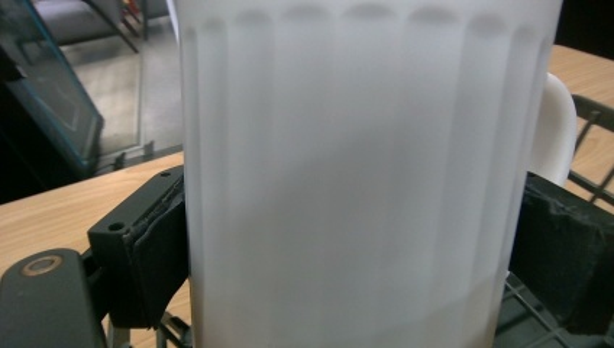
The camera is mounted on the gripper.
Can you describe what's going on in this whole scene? A pale, ridged vessel with a handle on its right fills the middle of the view, with a black gripper's jaws on either side of it. Behind it are a light wooden surface and some dark wire rack bars. In the upper left, a blurry background shows a glass panel and what looks like a chair on the floor.
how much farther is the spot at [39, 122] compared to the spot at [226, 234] approximately 101.6 centimeters
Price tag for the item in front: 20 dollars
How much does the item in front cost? It costs 20 dollars.
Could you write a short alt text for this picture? A close-up of a fluted white cup-like object between two black gripper fingers.
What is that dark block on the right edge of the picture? It looks like one of the gripper's fingers, with a black padded surface.
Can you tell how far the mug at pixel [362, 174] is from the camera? approximately 5.1 centimeters
